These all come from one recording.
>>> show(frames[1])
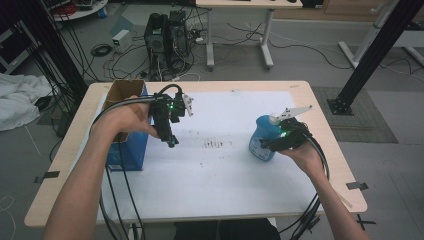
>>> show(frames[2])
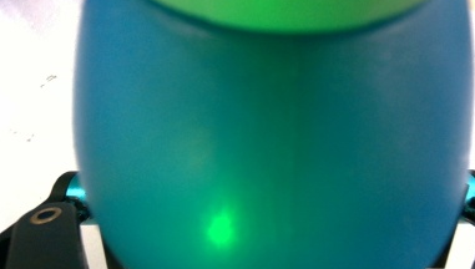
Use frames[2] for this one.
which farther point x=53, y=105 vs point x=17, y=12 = point x=17, y=12
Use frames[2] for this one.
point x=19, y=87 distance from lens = 232 millimetres
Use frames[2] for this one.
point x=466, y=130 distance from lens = 216 millimetres
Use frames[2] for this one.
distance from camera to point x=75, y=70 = 242 millimetres
